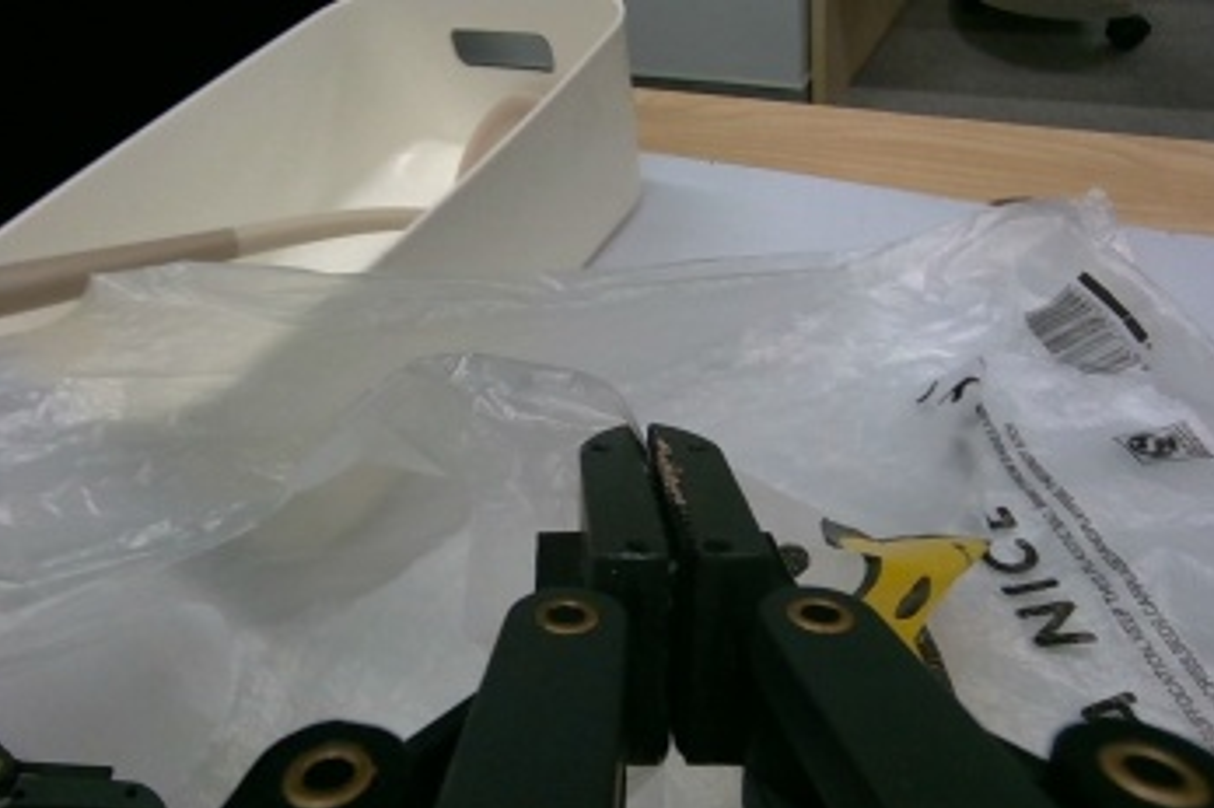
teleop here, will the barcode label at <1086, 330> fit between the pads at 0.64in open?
No.
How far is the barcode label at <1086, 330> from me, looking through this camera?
0.262m.
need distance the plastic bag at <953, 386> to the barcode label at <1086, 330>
0.047m.
